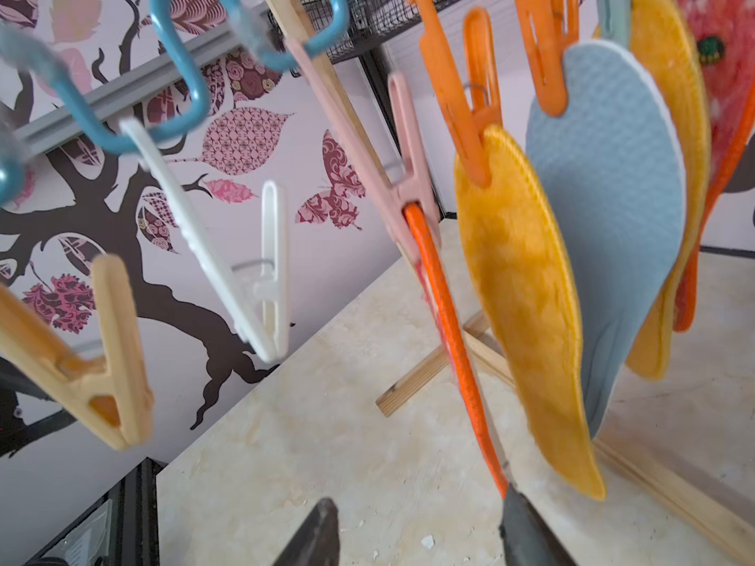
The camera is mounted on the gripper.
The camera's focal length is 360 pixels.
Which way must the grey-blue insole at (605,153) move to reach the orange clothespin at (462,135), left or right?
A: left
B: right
A: left
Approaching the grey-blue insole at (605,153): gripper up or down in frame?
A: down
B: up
B: up
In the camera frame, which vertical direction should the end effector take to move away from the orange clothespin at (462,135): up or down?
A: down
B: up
A: down
